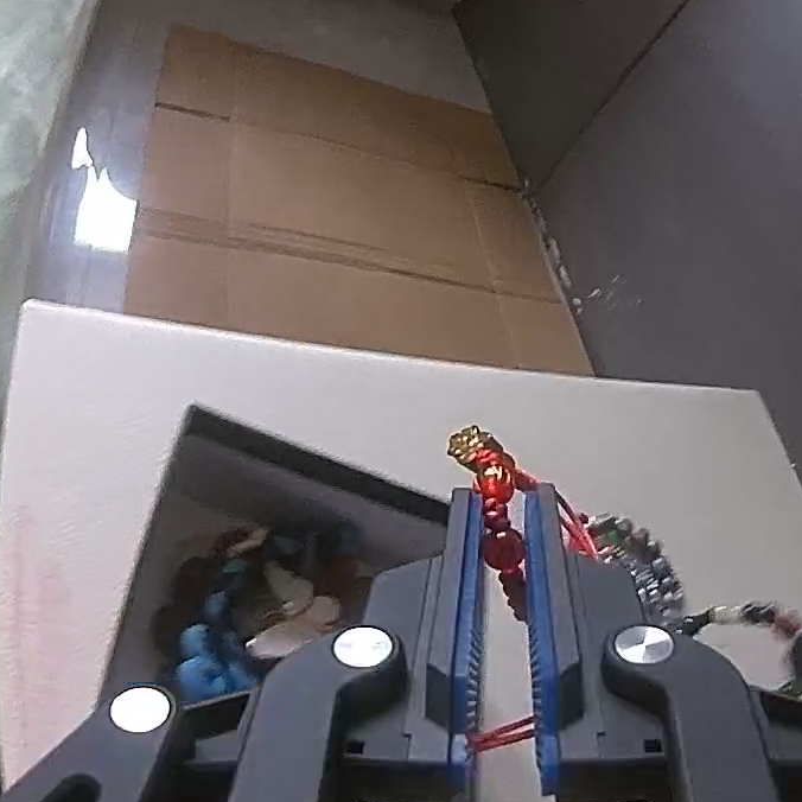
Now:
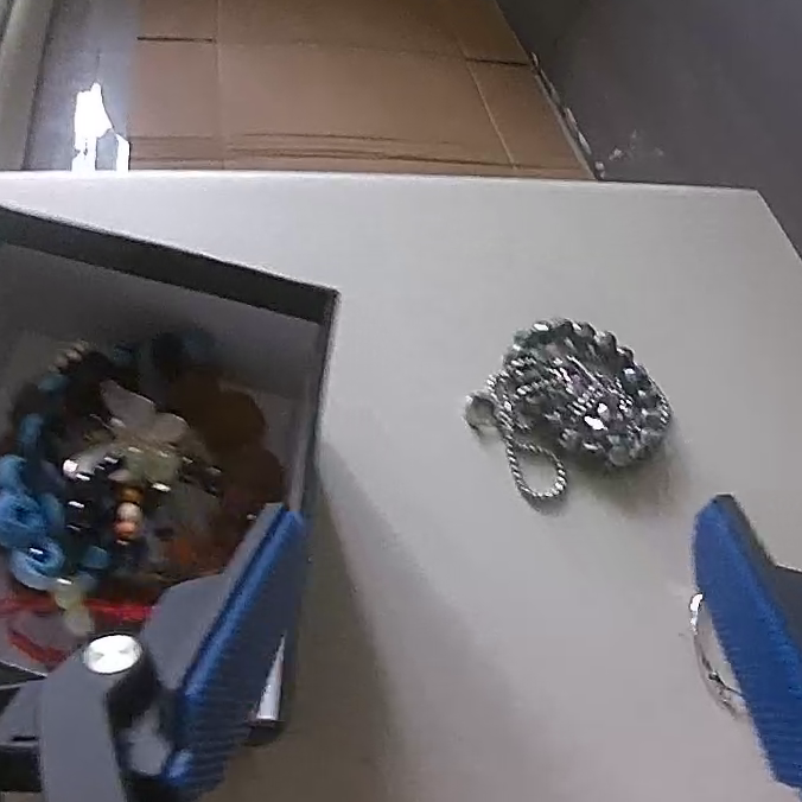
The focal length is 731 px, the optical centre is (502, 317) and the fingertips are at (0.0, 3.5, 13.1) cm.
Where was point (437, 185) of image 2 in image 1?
[493, 378]
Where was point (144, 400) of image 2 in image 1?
[305, 583]
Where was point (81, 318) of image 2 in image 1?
[237, 497]
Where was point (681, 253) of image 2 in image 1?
[692, 446]
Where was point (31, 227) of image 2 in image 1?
[220, 427]
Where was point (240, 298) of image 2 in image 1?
[384, 502]
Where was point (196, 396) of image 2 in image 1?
[342, 580]
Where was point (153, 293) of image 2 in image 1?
[310, 489]
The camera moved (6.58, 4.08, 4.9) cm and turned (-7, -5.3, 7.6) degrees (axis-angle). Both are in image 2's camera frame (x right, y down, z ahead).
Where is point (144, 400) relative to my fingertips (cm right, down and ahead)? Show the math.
Match in image 1: (305, 583)
Lens distortion: too large to triangulate
Estimated depth ≈ 18.9 cm
Right of the camera ≈ -10.2 cm
Down from the camera ≈ 2.3 cm
From the fingertips = (right, down, depth) − fingertips = (-10.2, 2.3, 18.9) − (0.0, 3.5, 13.1) = (-10.2, -1.2, 5.8) cm
Between the fingers? no
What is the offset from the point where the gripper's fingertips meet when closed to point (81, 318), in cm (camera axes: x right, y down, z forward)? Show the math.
Match in image 1: (237, 497)
Lens distortion: too large to triangulate
Estimated depth ≈ 18.9 cm
Right of the camera ≈ -12.4 cm
Down from the camera ≈ 0.0 cm
From the fingertips = (right, down, depth) − fingertips = (-12.4, 0.0, 18.9) − (0.0, 3.5, 13.1) = (-12.4, -3.5, 5.8) cm
Between the fingers? no
